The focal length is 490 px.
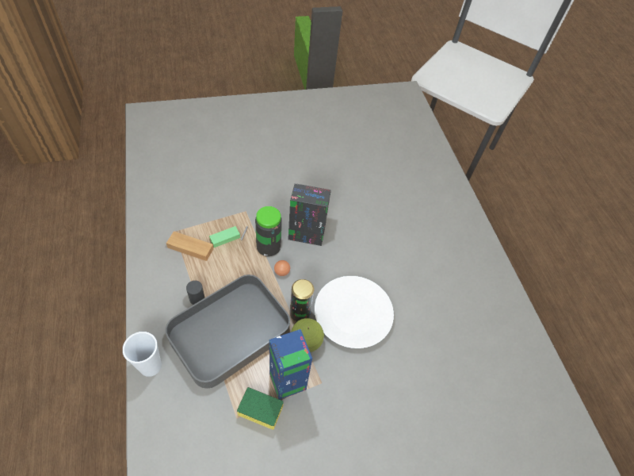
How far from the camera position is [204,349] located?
1.167 m

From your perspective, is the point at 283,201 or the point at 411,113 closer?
the point at 283,201

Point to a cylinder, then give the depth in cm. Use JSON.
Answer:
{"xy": [195, 291], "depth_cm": 118.8}

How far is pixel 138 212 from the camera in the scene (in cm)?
138.5

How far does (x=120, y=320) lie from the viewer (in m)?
1.873

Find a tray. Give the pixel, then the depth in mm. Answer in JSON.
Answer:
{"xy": [227, 330], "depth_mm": 1199}

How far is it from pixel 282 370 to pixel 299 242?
478mm

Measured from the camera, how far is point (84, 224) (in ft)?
6.931

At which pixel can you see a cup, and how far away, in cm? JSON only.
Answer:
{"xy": [141, 351], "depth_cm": 111.5}

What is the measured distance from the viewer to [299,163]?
1544mm

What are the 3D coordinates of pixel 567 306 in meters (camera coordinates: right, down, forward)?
(1.065, 0.291, 2.068)

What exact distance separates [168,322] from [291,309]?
0.293 m

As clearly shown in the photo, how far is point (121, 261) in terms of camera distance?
2.022 meters

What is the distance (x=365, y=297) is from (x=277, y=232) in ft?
0.941

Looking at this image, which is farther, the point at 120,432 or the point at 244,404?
the point at 120,432

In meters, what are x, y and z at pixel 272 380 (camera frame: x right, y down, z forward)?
(-0.104, 0.330, 1.130)

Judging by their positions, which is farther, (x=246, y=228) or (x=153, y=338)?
(x=246, y=228)

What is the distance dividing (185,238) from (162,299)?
7.06 inches

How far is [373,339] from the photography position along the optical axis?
1.200m

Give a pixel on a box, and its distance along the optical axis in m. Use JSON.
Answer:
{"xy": [308, 213], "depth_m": 1.259}

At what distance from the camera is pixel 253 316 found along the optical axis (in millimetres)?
1225
